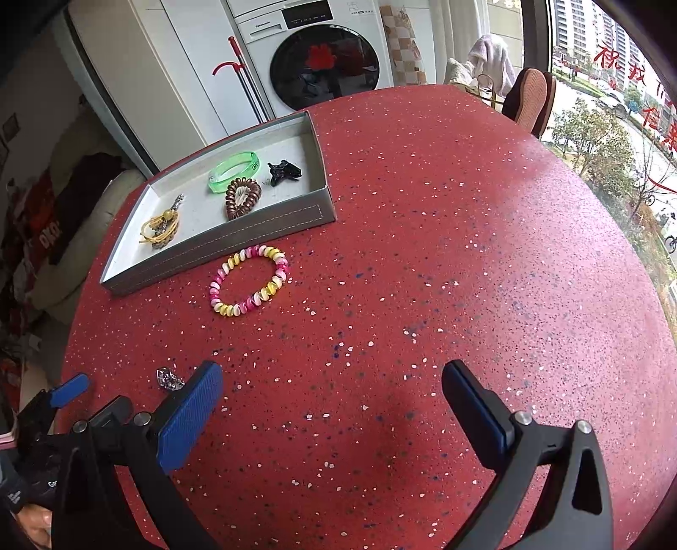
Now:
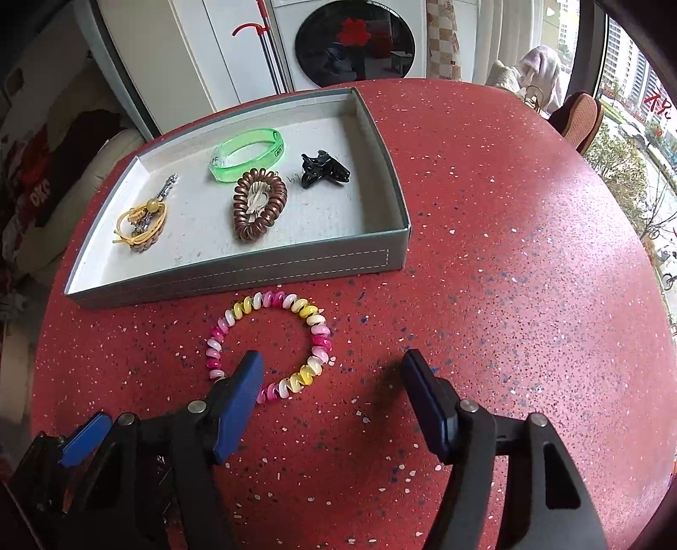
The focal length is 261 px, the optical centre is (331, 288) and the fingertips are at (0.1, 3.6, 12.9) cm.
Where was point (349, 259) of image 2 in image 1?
[295, 216]
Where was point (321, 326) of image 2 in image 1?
[281, 258]
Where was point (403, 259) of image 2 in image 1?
[332, 212]
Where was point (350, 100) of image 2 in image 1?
[305, 121]
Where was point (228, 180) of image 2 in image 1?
[221, 191]
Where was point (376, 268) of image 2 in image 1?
[316, 220]
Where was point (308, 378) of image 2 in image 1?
[273, 290]
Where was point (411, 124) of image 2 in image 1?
[353, 130]
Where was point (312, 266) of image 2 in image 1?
[274, 224]
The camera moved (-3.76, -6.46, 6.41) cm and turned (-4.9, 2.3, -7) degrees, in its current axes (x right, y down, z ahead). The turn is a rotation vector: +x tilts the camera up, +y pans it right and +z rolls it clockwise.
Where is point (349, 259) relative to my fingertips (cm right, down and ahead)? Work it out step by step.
Same point in image 1: (295, 216)
Lens distortion: small
Corrected for the turn = (295, 216) rotated by (4.9, -2.3, 7) degrees = (294, 186)
Shift in y = 186 - 259 = -73 px
Pixels from centre = 186 - 288 = -102 px
Depth = (focal length × move down - pixels from centre × move ahead) / shift = (261 × (-6.46) - (-102) × 6.41) / (-73) = (-1686.06 - (-653.82)) / (-73) = -1032.24 / (-73) = 14.1 cm
Right of the camera = (x - centre x) × depth / focal length = (349 - 331) × 14.1 / 261 = 1.0 cm
Down from the camera = (y - centre y) × depth / focal length = (259 - 288) × 14.1 / 261 = -1.6 cm
Offset = (right, down, depth) - fingertips = (1.0, -1.6, 14.1) - (0.1, 3.6, 12.9) = (0.9, -5.2, 1.2) cm
Would the fingertips close on that exact spot? no
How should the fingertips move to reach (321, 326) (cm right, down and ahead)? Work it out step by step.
Same point in image 1: (281, 258)
Lens distortion: small
Corrected for the turn = (281, 258) rotated by (4.9, -2.3, 7) degrees = (275, 228)
Shift in y = 228 - 326 = -98 px
Pixels from centre = 228 - 288 = -60 px
Depth = (focal length × move down - pixels from centre × move ahead) / shift = (261 × (-6.46) - (-60) × 6.41) / (-98) = (-1686.06 - (-384.6)) / (-98) = -1301.46 / (-98) = 13.3 cm
Right of the camera = (x - centre x) × depth / focal length = (321 - 331) × 13.3 / 261 = -0.5 cm
Down from the camera = (y - centre y) × depth / focal length = (326 - 288) × 13.3 / 261 = 1.9 cm
Offset = (right, down, depth) - fingertips = (-0.5, 1.9, 13.3) - (0.1, 3.6, 12.9) = (-0.6, -1.7, 0.4) cm
Would the fingertips close on that exact spot? maybe
